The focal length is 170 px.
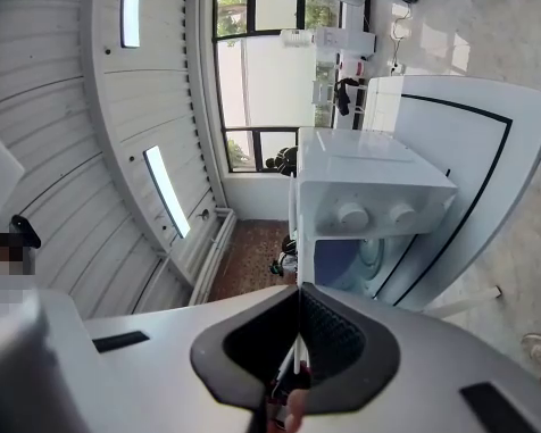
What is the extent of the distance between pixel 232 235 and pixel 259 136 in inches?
90.09

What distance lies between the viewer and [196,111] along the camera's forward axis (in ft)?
9.169

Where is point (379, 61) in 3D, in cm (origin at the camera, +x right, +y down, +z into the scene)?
(135.4, -208.7, 148.8)

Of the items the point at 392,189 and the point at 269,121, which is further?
the point at 269,121

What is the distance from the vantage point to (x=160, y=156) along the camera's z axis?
5.827ft

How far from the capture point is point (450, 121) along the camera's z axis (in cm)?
16.9

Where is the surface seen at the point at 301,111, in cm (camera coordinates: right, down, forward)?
(52.9, -197.0, 286.8)

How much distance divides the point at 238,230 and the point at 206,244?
0.847 m

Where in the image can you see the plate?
(300, 221)

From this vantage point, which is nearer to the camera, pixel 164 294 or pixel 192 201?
pixel 164 294

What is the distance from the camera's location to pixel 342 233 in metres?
0.239

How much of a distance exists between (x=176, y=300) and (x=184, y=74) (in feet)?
12.127

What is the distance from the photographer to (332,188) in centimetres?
19.4

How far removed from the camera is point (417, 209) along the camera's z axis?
0.193 m

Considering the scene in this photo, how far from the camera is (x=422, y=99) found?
0.229 meters

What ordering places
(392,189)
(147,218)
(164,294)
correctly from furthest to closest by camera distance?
(164,294) > (147,218) > (392,189)

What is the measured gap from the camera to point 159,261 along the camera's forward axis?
233.2 cm

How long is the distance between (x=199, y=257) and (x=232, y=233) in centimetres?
99.8
